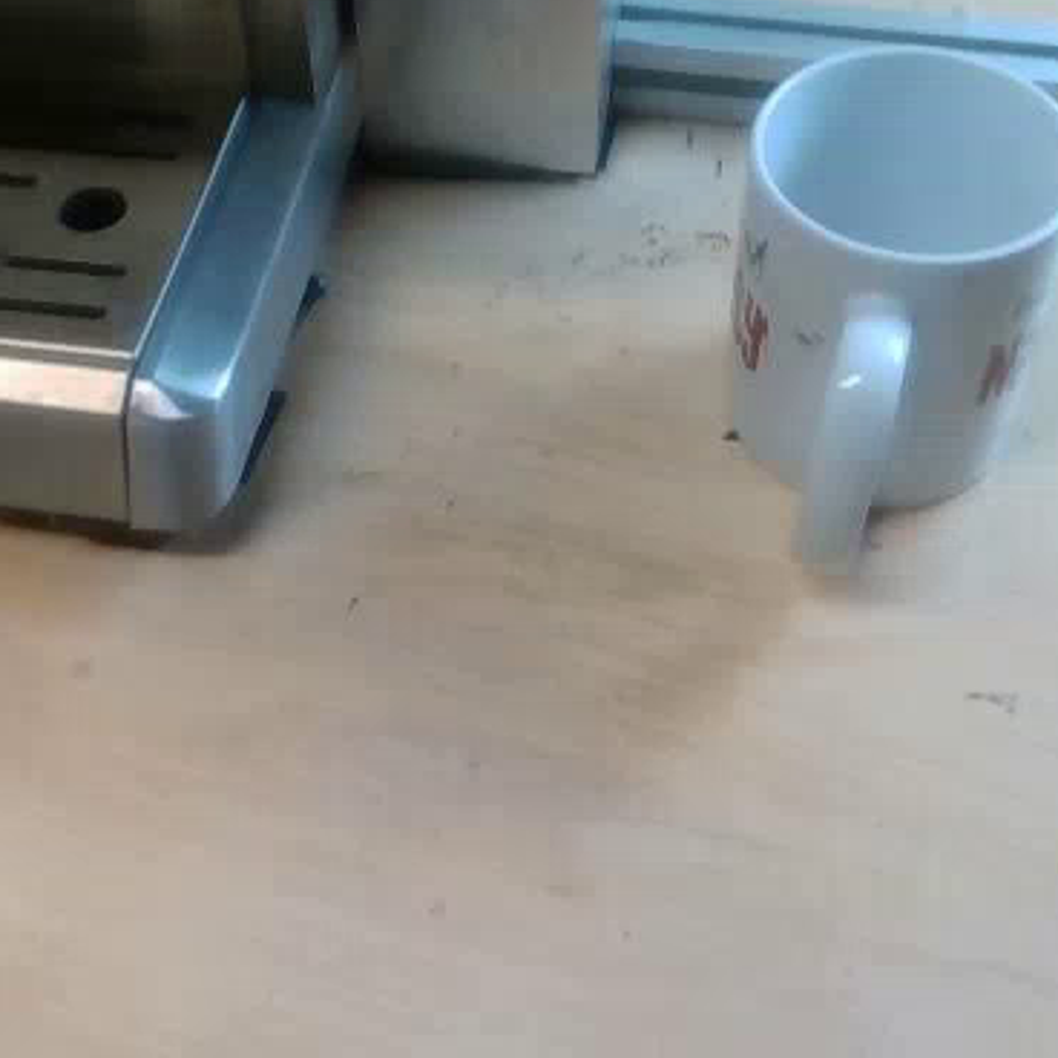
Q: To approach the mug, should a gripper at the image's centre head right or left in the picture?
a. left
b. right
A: b.
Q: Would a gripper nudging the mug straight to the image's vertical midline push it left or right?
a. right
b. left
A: b.
